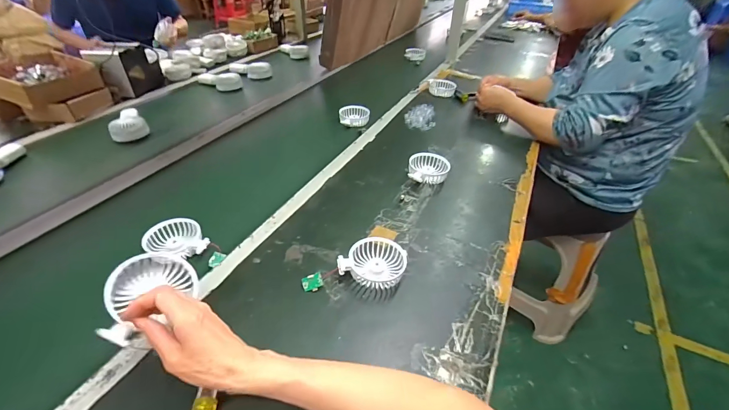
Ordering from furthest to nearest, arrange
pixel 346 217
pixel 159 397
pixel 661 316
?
pixel 661 316
pixel 346 217
pixel 159 397

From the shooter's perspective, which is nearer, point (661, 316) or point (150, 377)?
point (150, 377)

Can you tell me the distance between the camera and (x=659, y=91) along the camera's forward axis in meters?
0.754

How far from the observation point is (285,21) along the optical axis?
1704 mm

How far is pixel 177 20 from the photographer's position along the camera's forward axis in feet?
5.244

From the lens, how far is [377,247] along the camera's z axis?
0.568m

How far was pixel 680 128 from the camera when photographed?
801 mm

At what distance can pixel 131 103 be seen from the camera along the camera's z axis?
3.586 ft

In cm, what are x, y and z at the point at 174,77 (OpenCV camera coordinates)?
(-68.4, -46.1, 123.8)

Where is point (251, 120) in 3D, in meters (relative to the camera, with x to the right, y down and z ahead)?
(-0.344, -0.258, 1.043)

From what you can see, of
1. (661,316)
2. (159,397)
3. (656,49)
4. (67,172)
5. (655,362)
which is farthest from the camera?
(661,316)

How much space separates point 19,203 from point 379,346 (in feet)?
3.001

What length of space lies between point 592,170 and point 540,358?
66.7 cm

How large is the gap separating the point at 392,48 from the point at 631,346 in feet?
4.754

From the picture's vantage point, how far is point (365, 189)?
28.03 inches

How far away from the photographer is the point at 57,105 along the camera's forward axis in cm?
93.4

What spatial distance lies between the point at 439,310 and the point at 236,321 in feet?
0.943

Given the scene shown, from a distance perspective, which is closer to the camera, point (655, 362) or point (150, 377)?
point (150, 377)

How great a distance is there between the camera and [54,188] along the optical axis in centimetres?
85.1

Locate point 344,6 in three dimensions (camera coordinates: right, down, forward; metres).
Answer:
(-0.068, -0.689, 1.193)

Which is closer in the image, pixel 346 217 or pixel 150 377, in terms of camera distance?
pixel 150 377

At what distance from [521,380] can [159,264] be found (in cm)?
116.0

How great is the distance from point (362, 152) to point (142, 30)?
52.61 inches
